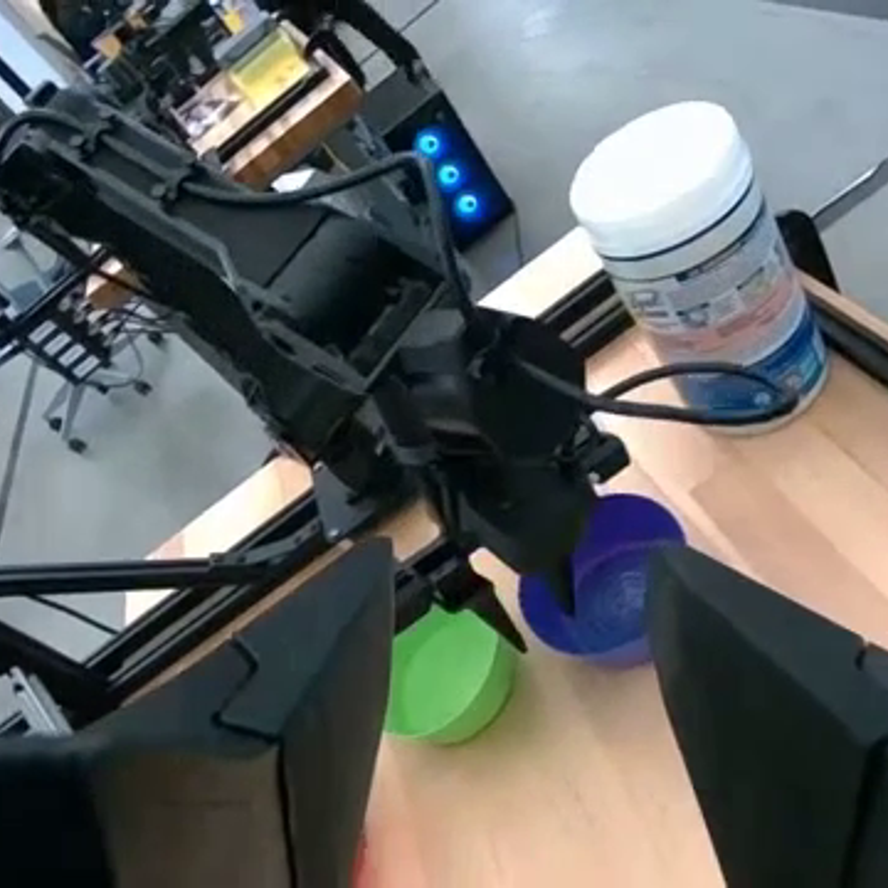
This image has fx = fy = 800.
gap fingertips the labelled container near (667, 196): 39 cm
